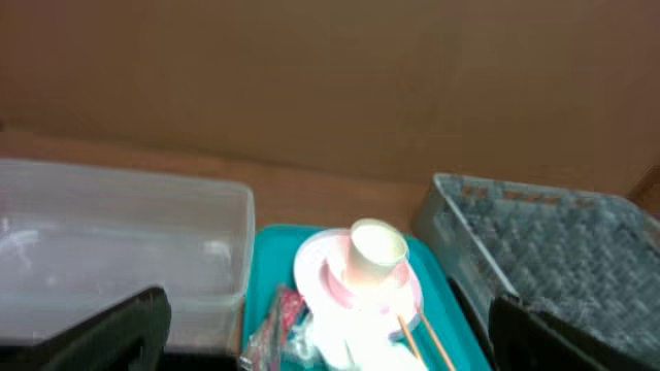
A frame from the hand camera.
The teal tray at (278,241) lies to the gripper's left.
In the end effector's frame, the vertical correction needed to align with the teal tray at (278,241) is 0.24 m down.
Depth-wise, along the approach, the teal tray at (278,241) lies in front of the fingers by 0.37 m.
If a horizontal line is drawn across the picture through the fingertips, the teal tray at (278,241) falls above it.
